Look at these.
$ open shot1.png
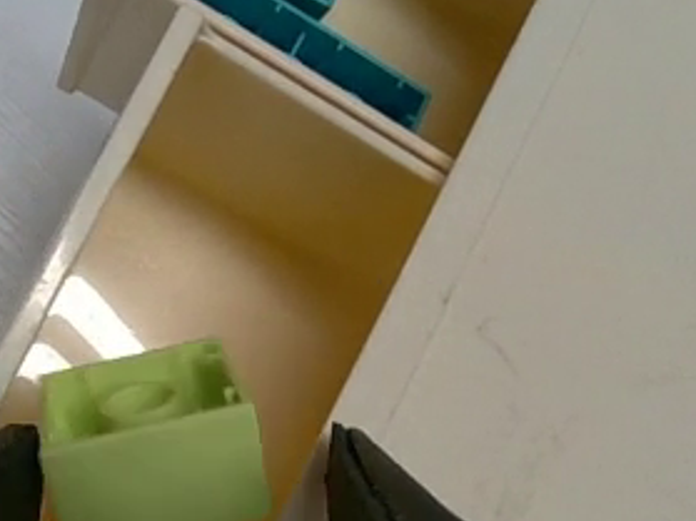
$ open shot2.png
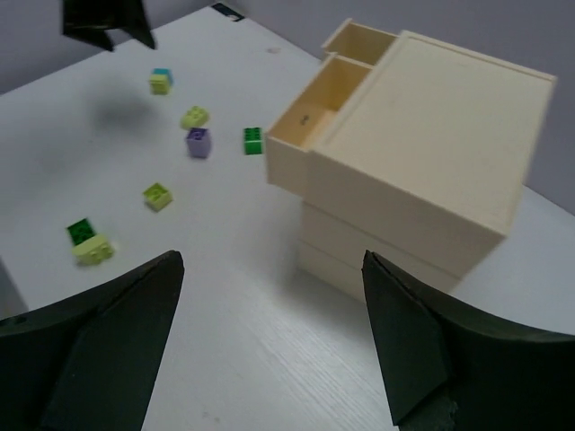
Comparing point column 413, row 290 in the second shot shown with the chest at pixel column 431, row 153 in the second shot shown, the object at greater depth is the chest at pixel column 431, row 153 in the second shot shown.
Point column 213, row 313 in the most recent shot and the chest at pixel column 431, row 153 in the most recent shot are 13.1 inches apart.
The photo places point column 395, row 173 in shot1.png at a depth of 6.8 inches.
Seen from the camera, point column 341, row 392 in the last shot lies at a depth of 16.4 inches.
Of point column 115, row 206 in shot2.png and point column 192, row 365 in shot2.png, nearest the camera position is point column 192, row 365 in shot2.png.
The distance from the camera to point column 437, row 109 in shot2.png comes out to 13.2 inches.
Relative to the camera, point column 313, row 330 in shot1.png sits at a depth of 9.0 inches.
